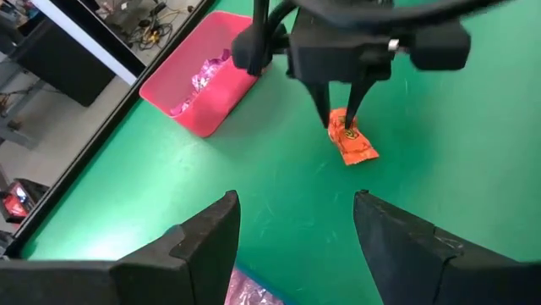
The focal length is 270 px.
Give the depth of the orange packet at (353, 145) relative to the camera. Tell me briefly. The orange packet at (353, 145) sits about 288 mm away.
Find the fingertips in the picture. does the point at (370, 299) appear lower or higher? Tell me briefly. In the picture, the point at (370, 299) appears lower than the fingertips.
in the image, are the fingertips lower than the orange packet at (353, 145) Yes.
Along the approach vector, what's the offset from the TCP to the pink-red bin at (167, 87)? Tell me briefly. Close to 353 mm.
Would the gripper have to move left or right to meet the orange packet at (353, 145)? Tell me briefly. Right.
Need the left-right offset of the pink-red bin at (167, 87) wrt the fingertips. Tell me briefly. That's 181 mm to the left.
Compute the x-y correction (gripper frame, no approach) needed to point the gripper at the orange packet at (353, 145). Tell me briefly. You'd move 74 mm to the right and 33 mm down.
